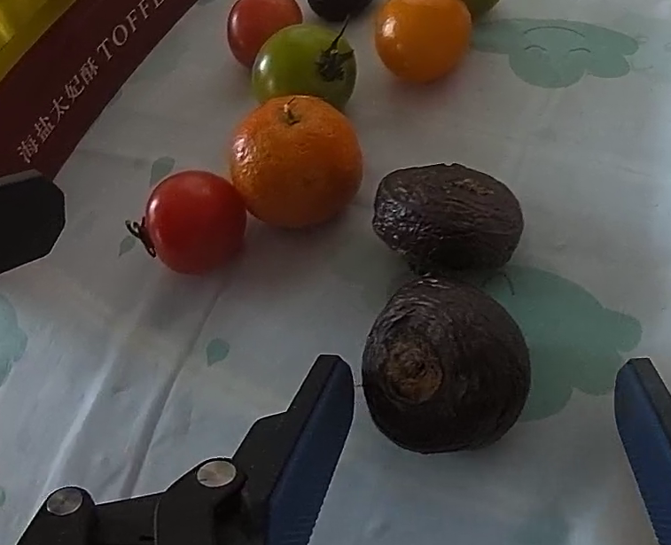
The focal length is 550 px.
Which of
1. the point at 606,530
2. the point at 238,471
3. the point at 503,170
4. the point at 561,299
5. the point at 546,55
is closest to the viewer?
the point at 238,471

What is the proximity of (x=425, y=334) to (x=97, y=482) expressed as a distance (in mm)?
111

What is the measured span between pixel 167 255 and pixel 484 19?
6.12 inches

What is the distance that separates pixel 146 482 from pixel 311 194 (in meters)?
0.096

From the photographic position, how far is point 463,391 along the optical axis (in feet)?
0.363

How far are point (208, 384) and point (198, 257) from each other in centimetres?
3.6

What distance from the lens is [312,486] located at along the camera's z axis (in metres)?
0.095

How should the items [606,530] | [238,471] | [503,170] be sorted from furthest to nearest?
[503,170] → [606,530] → [238,471]

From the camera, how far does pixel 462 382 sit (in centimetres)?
11.1

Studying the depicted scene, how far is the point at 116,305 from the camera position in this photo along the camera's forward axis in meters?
0.177

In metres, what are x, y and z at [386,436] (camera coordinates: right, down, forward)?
(0.011, 0.039, 0.125)

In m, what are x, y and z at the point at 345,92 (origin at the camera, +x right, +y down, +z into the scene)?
(0.002, -0.060, 0.178)

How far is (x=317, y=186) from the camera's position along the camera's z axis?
0.151 m

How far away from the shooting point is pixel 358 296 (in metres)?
0.156

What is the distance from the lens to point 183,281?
0.174m

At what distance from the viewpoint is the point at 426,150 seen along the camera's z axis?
176mm

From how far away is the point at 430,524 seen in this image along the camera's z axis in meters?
0.120

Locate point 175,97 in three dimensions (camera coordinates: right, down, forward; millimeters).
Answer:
(-74, -74, 227)

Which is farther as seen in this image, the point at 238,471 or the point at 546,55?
the point at 546,55

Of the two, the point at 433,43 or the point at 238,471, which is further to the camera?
the point at 433,43

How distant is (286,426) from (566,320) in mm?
81

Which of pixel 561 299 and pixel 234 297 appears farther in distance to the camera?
pixel 234 297

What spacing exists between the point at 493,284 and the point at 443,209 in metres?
0.031
